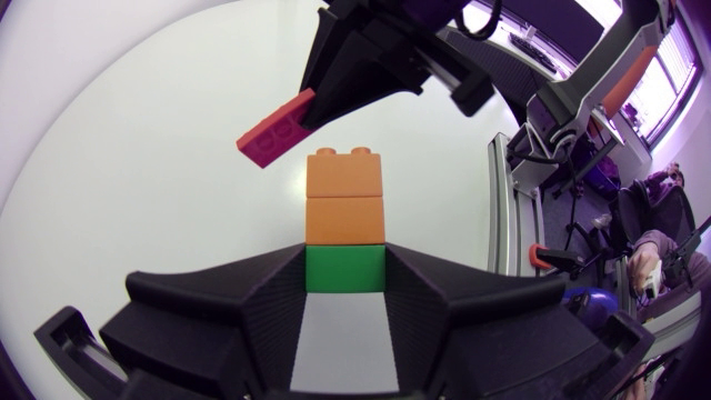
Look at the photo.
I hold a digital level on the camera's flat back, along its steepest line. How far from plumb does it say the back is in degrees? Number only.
59

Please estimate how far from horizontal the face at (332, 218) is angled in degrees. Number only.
20

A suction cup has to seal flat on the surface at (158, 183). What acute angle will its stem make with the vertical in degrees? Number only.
0

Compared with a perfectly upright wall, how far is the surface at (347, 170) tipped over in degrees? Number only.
70

